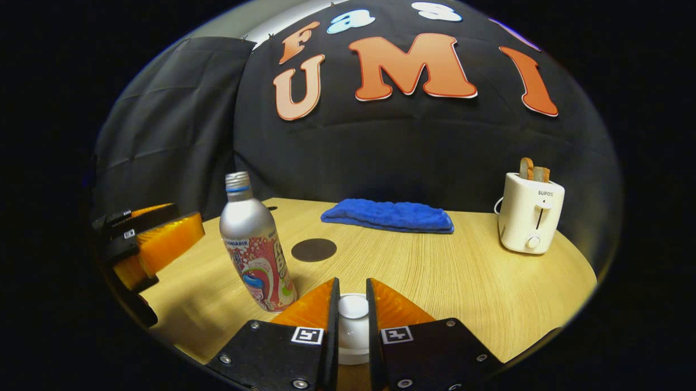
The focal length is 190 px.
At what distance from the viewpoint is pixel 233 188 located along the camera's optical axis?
5.95 inches

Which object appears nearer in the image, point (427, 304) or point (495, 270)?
point (427, 304)

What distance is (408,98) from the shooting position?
444 mm

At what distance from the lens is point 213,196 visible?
2.618 feet

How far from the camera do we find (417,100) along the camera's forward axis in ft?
1.42

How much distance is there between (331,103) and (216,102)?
802 mm

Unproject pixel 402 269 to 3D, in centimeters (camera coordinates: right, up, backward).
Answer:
(9.2, -14.2, -27.1)

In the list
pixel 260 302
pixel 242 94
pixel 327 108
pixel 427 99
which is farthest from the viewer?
pixel 242 94

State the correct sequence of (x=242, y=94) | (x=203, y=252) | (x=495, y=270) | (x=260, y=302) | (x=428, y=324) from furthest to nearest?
(x=242, y=94)
(x=203, y=252)
(x=495, y=270)
(x=260, y=302)
(x=428, y=324)

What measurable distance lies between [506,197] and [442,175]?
0.21m

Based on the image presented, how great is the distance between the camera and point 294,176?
77.3 cm

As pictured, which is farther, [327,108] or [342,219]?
[327,108]

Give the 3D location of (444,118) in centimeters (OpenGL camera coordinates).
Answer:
(27.1, 24.8, -41.4)

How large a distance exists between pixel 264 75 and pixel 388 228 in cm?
105.6

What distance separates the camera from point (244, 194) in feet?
0.52

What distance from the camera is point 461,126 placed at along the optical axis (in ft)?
1.30

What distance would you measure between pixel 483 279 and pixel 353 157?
54.3 centimetres

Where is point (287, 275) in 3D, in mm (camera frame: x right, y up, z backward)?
(-73, -108, -188)

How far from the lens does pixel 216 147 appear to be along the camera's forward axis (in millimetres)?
804

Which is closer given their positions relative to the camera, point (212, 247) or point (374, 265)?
point (374, 265)

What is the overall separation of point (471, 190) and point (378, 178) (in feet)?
1.00

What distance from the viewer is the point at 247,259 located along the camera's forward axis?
0.15 meters

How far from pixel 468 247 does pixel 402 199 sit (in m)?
0.30
